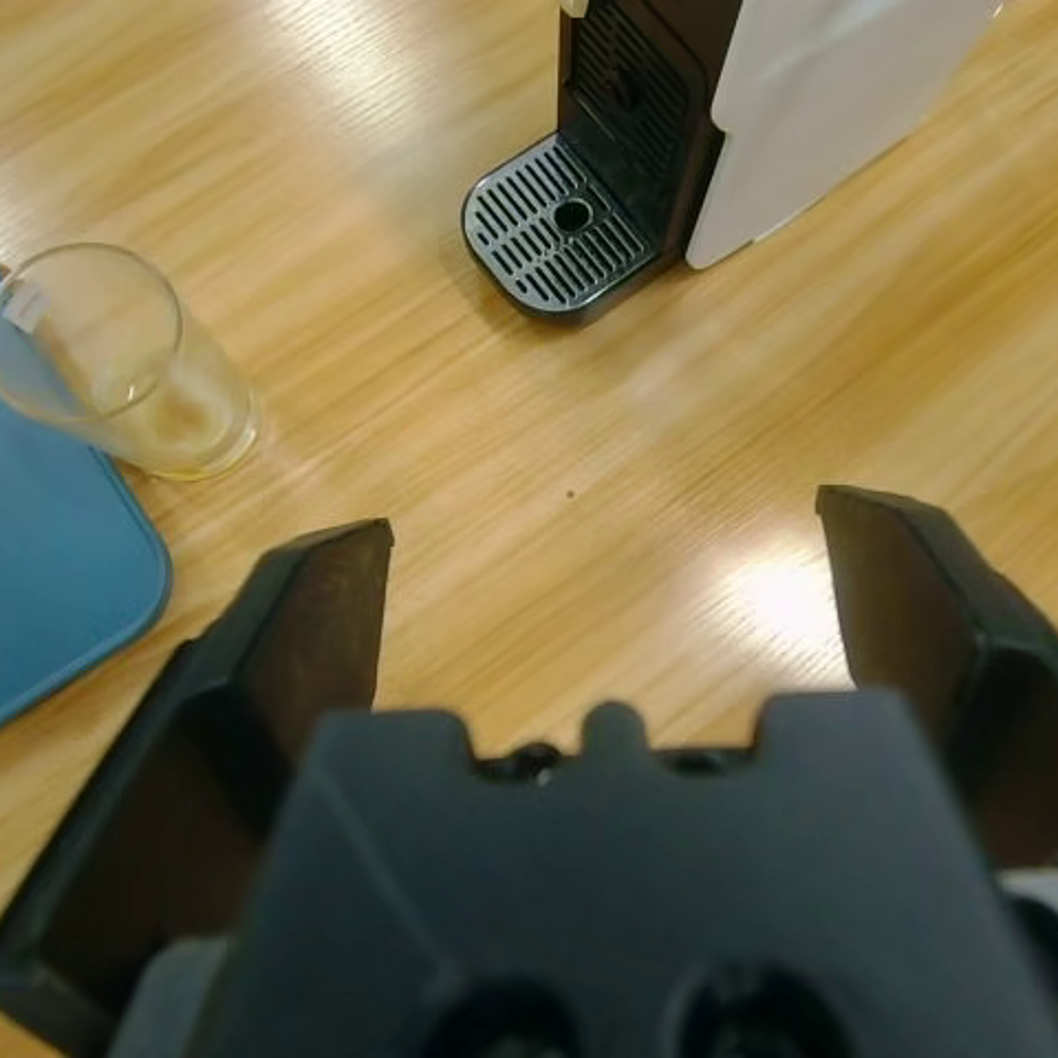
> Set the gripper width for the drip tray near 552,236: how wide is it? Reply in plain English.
Measured across, the drip tray near 552,236 comes to 73 millimeters.
